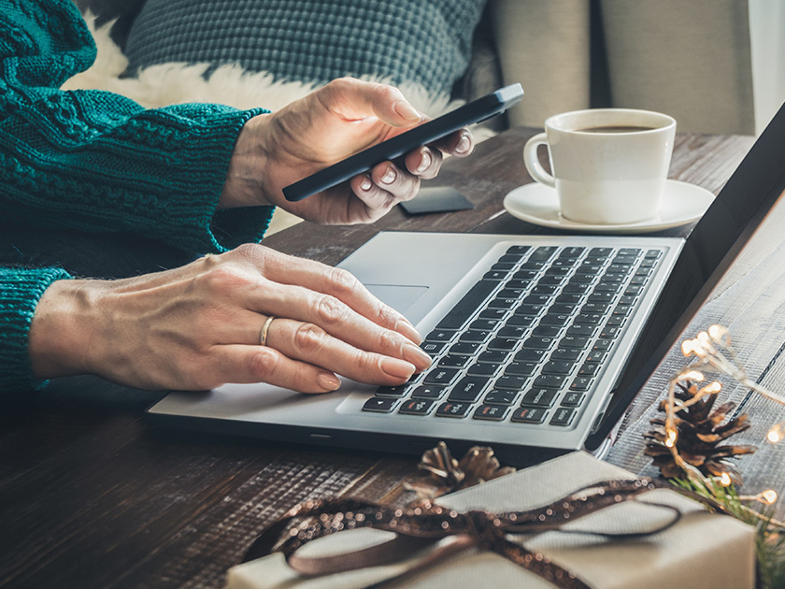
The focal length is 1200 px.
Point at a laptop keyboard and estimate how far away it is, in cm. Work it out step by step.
Position in the image: (526, 337)
Edge pixels: (363, 409), (661, 251)
Apparent span = sqrt((661 - 363)^2 + (409 - 251)^2) = 337 px
Actual span: about 18.9 cm
Depth = focal length * actual span / apparent span = 1200 * 18.9 / 337 = 67.3 cm
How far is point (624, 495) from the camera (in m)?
0.462
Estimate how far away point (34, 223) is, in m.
0.899
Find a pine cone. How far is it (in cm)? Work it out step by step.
Position in the image: (454, 471)
Edge pixels: (403, 483), (514, 469)
Apparent span = sqrt((514 - 403)^2 + (483 - 469)^2) = 112 px
Actual span: about 4.8 cm
Depth = focal length * actual span / apparent span = 1200 * 4.8 / 112 = 51.4 cm
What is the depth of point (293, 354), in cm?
63.7
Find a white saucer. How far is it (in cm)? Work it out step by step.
Position in the image: (667, 215)
Edge pixels: (506, 208), (708, 207)
Apparent span = sqrt((708 - 506)^2 + (208 - 207)^2) = 202 px
Actual span: about 15.8 cm
Depth = focal length * actual span / apparent span = 1200 * 15.8 / 202 = 93.9 cm
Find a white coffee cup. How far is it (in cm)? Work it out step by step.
Position in the image: (605, 163)
Edge pixels: (524, 162), (670, 164)
Apparent span = sqrt((670 - 524)^2 + (164 - 162)^2) = 146 px
Actual span: about 10.9 cm
Depth = focal length * actual span / apparent span = 1200 * 10.9 / 146 = 89.6 cm
